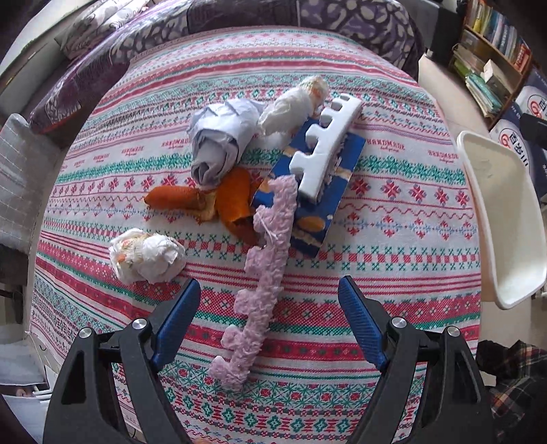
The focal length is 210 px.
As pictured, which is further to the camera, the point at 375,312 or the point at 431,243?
the point at 431,243

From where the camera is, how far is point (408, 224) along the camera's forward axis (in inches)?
5.60

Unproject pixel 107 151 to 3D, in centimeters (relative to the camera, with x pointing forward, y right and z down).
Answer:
(21.9, -22.9, -10.6)

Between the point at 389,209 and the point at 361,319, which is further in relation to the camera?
the point at 389,209

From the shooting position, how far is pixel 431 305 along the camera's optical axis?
11.9 centimetres

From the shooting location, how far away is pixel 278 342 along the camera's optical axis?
129 mm

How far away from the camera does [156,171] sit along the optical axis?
0.622ft

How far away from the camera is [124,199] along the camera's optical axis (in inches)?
7.26

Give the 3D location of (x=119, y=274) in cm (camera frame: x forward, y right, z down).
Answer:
(12.7, -11.3, 3.6)

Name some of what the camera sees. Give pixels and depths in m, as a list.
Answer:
- table [392, 256]: 0.137 m

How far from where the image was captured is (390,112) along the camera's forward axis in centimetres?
17.6

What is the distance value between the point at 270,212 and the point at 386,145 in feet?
0.430

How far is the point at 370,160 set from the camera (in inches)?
6.43

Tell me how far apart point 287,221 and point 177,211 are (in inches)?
4.07

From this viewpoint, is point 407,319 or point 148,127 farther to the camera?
point 148,127

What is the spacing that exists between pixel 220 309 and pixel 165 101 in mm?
267

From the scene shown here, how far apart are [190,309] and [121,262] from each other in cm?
6.9

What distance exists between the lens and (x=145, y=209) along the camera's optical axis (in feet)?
0.581
